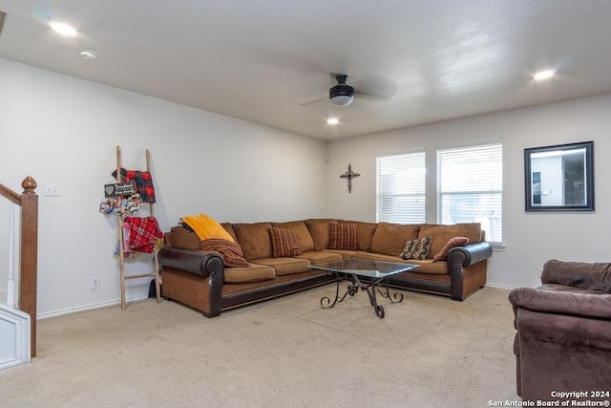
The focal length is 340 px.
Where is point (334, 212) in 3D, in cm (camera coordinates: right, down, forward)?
(56, 16, 652)

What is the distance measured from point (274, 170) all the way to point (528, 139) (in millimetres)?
3603

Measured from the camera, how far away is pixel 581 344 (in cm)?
144

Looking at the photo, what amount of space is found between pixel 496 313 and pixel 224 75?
364 centimetres

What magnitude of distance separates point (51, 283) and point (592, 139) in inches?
238

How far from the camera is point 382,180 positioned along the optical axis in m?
5.86

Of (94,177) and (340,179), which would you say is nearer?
(94,177)

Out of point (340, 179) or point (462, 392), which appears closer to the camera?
point (462, 392)

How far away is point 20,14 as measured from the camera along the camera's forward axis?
2344 mm

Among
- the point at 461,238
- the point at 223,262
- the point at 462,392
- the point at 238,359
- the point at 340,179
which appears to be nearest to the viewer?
the point at 462,392

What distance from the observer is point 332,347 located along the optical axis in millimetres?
2625

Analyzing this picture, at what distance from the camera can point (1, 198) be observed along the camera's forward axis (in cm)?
309

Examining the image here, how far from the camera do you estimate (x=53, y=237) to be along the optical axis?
11.0 ft

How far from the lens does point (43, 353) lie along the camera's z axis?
2.49 meters

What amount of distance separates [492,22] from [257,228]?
3.42m

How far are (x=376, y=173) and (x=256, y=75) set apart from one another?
3121 mm

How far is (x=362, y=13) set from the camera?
232 cm

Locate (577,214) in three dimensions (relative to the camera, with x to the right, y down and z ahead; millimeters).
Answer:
(3231, 125, 4059)

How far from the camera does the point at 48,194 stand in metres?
3.33

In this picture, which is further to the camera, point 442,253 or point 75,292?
point 442,253

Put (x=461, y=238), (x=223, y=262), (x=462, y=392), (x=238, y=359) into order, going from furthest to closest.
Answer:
(x=461, y=238)
(x=223, y=262)
(x=238, y=359)
(x=462, y=392)

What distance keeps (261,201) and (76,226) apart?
2.50 meters

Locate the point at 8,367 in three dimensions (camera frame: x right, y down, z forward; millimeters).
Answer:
(-1970, 1081, 2260)
